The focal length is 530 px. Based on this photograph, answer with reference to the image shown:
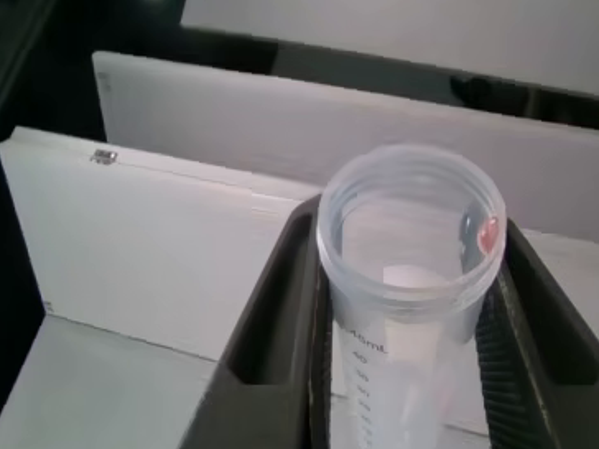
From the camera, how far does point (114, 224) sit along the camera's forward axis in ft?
3.266

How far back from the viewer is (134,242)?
1004mm

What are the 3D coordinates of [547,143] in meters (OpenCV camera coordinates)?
(0.446, -0.145, 0.921)

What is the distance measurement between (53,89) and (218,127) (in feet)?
7.491

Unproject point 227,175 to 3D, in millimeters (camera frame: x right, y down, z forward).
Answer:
(-112, -79, 874)

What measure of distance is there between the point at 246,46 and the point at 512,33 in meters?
0.703

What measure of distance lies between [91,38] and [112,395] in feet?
8.169

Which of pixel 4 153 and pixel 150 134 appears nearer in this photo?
pixel 4 153

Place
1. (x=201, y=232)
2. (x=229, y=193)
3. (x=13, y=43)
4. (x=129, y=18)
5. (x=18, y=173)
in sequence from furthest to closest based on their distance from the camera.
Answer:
(x=129, y=18) → (x=13, y=43) → (x=18, y=173) → (x=201, y=232) → (x=229, y=193)

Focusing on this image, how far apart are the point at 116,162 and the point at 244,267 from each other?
28.0cm

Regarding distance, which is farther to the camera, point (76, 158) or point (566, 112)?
point (566, 112)

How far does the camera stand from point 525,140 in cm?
92.9

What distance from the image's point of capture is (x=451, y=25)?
4.392 ft

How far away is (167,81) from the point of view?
1080 millimetres

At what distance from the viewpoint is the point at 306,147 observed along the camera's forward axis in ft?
3.452

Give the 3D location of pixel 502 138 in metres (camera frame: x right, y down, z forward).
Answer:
(0.370, -0.155, 0.938)

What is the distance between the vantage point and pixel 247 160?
110.2cm

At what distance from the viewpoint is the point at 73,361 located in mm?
1179

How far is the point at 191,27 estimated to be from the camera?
149.8 cm

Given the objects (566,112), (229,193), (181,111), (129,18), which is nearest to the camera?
(229,193)

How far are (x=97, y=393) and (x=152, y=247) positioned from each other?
37.8 cm

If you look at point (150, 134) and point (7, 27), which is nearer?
point (150, 134)

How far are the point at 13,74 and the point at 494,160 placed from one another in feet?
8.783
